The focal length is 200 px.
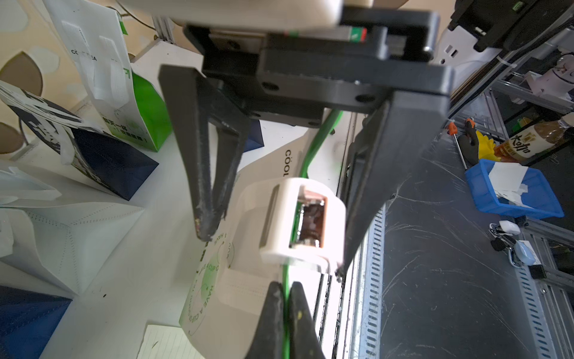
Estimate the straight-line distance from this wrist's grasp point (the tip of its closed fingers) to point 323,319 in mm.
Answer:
353

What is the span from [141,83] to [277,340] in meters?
0.482

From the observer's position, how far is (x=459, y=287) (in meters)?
0.442

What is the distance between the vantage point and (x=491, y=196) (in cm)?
50.9

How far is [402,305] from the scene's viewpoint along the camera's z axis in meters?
0.408

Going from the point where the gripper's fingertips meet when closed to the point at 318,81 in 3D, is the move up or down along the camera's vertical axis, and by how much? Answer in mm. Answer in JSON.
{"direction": "up", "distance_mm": 85}

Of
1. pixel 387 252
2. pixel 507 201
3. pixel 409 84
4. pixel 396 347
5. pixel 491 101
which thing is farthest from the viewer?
pixel 491 101

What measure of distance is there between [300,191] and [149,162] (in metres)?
0.463

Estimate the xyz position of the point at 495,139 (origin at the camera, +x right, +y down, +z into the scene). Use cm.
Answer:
(73.2, -12.8, 69.9)

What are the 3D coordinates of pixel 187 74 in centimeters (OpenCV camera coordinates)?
(-4.4, -4.3, 8.9)

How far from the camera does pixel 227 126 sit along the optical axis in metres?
0.115

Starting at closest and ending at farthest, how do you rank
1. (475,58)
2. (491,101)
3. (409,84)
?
(409,84) < (475,58) < (491,101)

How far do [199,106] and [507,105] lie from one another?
4.100 feet

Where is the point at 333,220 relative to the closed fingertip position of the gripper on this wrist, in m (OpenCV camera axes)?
(0.021, -0.033, -0.007)

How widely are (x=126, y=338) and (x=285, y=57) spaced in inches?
18.17

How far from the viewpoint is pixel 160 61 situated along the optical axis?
0.634 m

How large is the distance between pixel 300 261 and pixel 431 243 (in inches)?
21.12

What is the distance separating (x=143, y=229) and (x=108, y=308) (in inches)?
5.09

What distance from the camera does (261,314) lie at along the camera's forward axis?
0.075m

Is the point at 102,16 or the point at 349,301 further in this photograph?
the point at 349,301

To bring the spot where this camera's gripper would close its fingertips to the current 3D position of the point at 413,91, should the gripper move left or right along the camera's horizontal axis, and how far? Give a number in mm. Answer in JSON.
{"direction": "right", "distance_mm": 46}

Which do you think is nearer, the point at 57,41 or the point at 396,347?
the point at 396,347

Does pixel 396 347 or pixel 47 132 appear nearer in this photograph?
pixel 47 132

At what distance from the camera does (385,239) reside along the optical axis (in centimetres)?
46.9

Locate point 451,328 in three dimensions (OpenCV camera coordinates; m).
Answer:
(0.331, 0.281, 0.401)

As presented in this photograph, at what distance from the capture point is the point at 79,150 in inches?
11.83

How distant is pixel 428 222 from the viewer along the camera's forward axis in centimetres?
50.6
